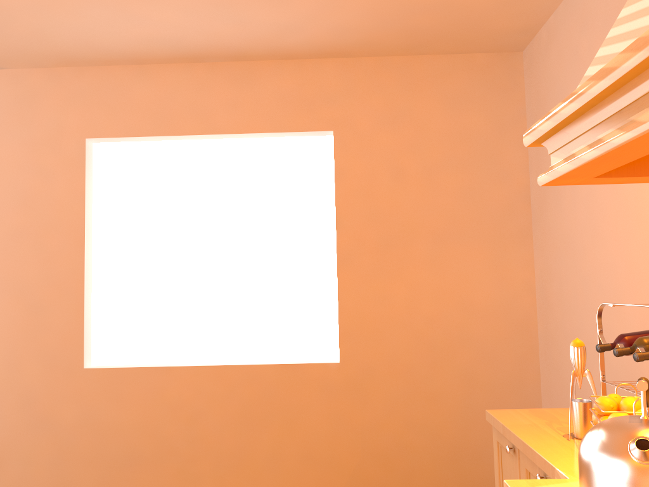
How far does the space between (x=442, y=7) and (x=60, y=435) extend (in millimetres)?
3132

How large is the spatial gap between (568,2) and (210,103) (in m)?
2.00

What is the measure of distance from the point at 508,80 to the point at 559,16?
1.87 feet

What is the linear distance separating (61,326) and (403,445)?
209 centimetres

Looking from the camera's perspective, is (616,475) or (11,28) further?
(11,28)

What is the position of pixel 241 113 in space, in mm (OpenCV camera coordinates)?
(-494, -774, 3357)

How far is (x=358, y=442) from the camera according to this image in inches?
126

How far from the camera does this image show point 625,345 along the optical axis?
1795mm

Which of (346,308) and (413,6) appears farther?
(346,308)

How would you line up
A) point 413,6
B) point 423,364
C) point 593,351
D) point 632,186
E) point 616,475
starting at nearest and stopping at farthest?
1. point 616,475
2. point 632,186
3. point 593,351
4. point 413,6
5. point 423,364

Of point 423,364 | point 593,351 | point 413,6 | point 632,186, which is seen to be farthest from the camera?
point 423,364

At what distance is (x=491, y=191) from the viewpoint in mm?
3287

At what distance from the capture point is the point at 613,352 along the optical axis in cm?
172

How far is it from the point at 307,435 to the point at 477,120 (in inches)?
82.0

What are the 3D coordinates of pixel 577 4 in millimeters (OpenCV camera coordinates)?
(1167, -1100, 2591)

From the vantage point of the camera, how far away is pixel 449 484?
3.17 meters

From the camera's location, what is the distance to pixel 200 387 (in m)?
3.24

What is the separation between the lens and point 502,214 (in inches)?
129

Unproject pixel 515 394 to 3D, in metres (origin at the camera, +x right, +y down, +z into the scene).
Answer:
(1.09, 0.86, 3.19)

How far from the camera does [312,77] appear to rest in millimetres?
3366

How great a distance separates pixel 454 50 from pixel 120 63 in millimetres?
1987

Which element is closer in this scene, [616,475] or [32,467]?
[616,475]

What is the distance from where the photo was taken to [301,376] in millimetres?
3230
